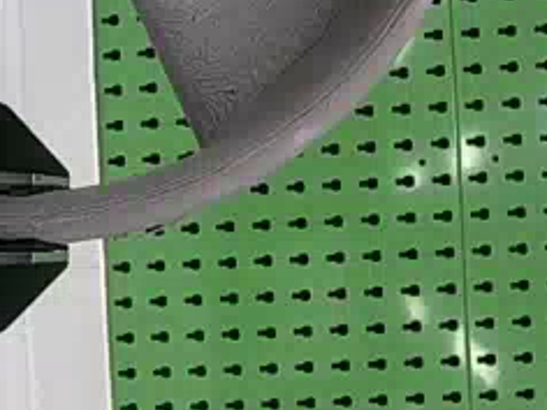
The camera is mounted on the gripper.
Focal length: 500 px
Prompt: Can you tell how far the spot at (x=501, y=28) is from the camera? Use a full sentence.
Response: The z-distance from the camera to the spot at (x=501, y=28) is 69.2 centimeters.

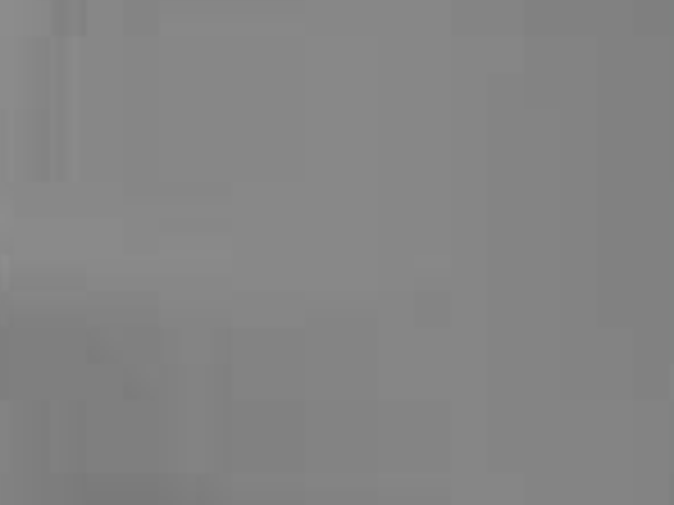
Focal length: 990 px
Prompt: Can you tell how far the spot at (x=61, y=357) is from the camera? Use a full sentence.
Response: The z-distance from the camera to the spot at (x=61, y=357) is 29.4 centimeters.

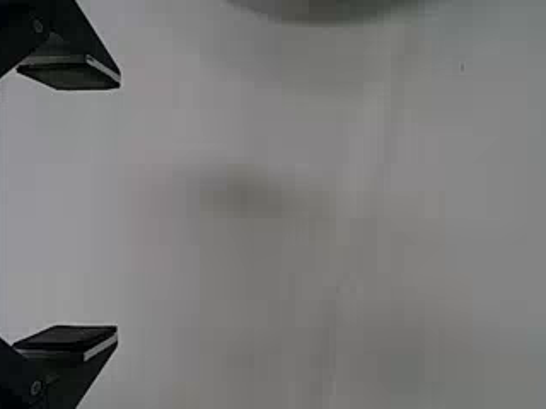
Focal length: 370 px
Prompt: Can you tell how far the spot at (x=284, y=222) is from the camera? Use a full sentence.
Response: The z-distance from the camera to the spot at (x=284, y=222) is 23.9 centimeters.

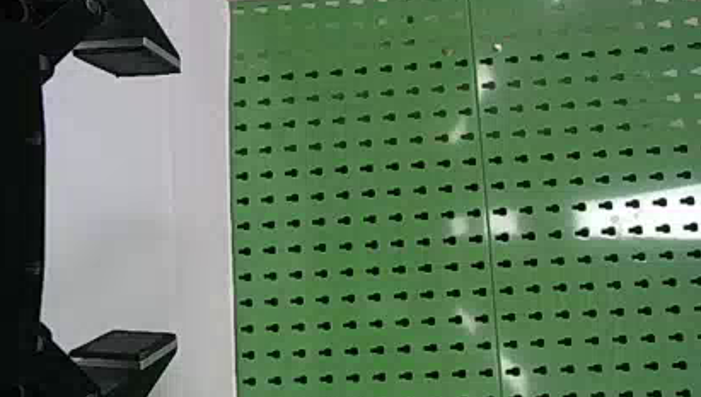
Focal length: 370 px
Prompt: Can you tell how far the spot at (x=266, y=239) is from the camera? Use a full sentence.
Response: The z-distance from the camera to the spot at (x=266, y=239) is 72.6 centimeters.

